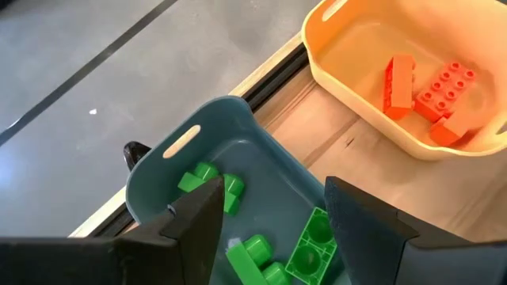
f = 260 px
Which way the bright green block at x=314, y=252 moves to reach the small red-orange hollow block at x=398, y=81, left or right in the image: right.
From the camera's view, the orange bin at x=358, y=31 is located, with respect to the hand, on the right.
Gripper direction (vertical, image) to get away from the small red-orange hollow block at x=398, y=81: down.
